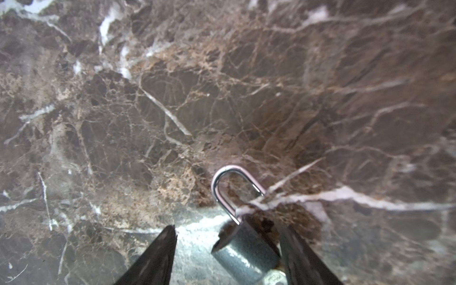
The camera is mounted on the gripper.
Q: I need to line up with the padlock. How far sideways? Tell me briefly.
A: From here, 1.2 centimetres right.
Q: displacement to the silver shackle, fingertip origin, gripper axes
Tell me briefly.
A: 0.4 centimetres right, 2.9 centimetres up and 2.1 centimetres forward.
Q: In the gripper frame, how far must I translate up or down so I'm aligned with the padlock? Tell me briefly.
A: It's 0.6 centimetres down.
